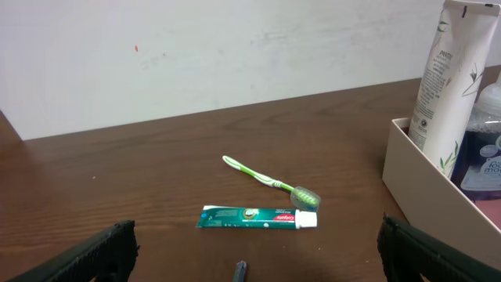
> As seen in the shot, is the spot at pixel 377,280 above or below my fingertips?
Below.
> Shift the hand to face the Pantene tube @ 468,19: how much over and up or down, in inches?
Right by 6.7 inches, up by 2.8 inches.
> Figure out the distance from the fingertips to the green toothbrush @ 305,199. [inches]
Approx. 8.8 inches.
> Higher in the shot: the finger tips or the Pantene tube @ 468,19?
The Pantene tube @ 468,19.
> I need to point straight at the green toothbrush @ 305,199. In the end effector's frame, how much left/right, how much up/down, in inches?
Right by 2.5 inches, down by 4.9 inches.
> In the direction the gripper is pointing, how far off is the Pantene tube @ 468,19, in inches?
Approx. 6.0 inches.
